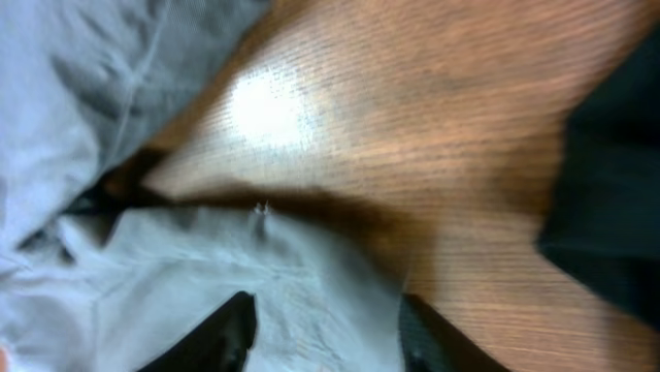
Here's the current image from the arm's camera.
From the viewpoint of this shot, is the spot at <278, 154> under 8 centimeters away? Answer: No
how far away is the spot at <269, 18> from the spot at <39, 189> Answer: They're about 12.9 centimeters apart.
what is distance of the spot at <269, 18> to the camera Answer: The spot at <269, 18> sits about 11.4 centimeters away.
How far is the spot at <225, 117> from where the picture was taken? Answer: I'd say 13.7 centimeters.
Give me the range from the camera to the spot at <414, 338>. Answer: Estimated at 8.0 centimeters.
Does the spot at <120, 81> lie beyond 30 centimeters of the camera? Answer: No
